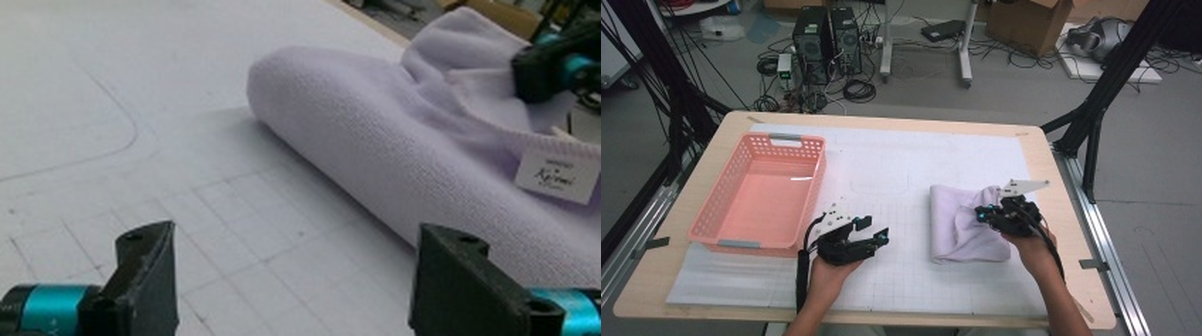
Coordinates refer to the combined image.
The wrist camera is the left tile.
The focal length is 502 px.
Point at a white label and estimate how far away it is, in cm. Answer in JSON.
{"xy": [560, 173], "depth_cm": 20.9}
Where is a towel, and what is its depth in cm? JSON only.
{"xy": [402, 123], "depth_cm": 22.6}
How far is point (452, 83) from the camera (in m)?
0.252
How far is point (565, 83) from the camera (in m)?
0.242
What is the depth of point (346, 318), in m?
0.188
